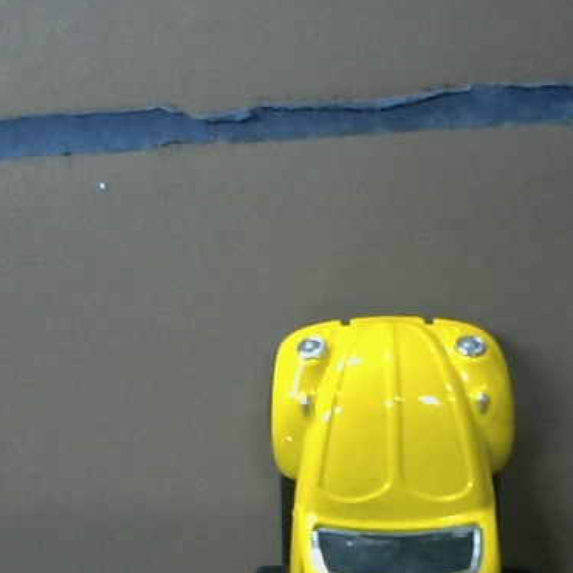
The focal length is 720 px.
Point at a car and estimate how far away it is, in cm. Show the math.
Pixel: (394, 404)
Opposite edges: (273, 452), (508, 452)
Span in pixels = 508 - 273 = 235 px
True span: about 4.4 cm
Depth = focal length * true span / span in pixels = 720 * 4.4 / 235 = 13.5 cm
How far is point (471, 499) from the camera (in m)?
0.118
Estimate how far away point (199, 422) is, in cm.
16.0
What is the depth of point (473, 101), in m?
0.157
